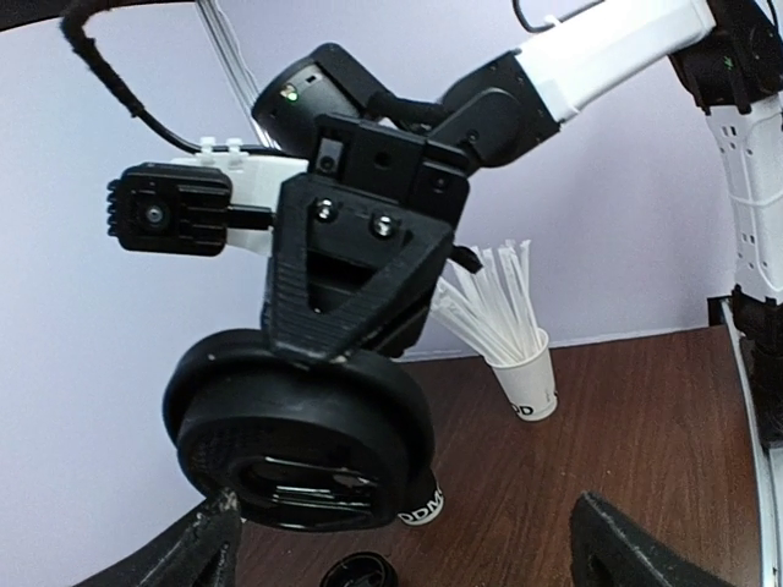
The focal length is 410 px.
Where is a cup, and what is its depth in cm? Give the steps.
Pixel: (529, 379)
Endpoints: (506, 394), (552, 368)
Apparent size = √((552 − 506)² + (394 − 368)²) = 53 px
True size ≈ 7.0 cm
Distance from the camera = focal length × true size / apparent size = 410 × 7.0 / 53 = 54.2 cm
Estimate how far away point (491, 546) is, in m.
0.391
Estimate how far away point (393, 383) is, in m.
0.102
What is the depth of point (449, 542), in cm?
41.9
